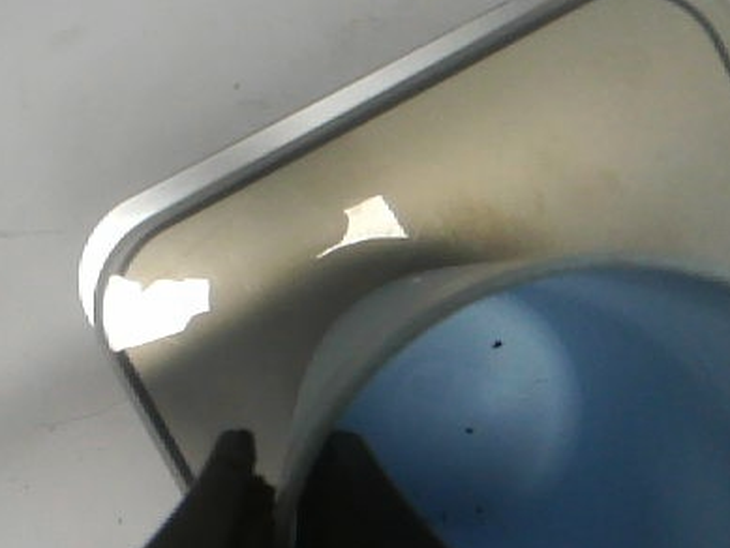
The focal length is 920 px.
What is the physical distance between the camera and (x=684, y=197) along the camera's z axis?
0.191 metres

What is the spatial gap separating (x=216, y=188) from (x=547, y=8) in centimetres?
7.4

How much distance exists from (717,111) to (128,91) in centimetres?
12.8

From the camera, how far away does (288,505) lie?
110 millimetres

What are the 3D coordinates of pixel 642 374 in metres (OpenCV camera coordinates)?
(0.050, 0.018, 0.173)

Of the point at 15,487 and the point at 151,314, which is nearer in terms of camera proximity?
the point at 151,314

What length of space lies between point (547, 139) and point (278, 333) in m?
0.065

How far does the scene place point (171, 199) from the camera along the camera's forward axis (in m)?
0.178

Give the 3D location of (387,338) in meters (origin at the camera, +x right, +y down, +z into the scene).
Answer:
(0.004, 0.011, 0.154)

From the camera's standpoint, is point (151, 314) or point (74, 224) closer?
point (151, 314)

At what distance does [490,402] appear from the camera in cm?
18.9

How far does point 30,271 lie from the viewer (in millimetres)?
212

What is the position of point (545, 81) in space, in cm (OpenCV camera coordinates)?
(3.5, -3.8, 18.6)

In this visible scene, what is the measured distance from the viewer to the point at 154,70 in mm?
214

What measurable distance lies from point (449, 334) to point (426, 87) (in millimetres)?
49

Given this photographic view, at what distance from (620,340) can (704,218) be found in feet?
0.117

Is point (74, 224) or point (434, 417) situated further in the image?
point (74, 224)

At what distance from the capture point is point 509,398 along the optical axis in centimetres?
18.8

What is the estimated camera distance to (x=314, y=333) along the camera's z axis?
181 mm

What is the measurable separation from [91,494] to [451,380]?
0.093 meters

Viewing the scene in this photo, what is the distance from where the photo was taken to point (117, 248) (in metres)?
0.178
